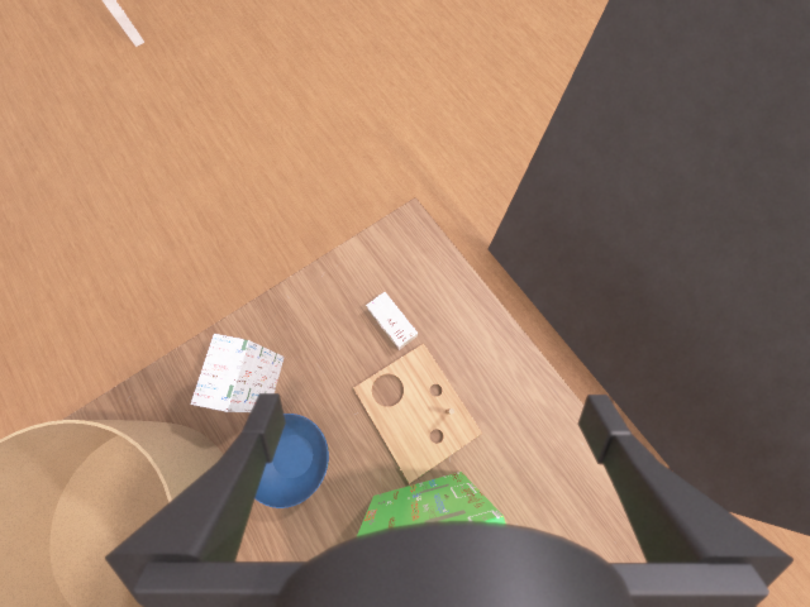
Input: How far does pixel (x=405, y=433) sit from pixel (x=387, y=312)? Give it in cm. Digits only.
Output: 16.2
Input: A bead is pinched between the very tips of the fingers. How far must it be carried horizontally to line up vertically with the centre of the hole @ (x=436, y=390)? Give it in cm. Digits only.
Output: 4.3
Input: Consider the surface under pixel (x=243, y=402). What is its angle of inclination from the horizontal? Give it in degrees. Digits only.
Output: 90
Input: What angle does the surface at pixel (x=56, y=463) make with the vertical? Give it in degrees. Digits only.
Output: 3
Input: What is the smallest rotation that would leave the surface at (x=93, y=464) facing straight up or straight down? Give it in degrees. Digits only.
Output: 1
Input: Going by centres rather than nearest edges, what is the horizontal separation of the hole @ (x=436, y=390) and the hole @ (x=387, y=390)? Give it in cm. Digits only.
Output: 6.6
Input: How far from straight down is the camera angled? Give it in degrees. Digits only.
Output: 16
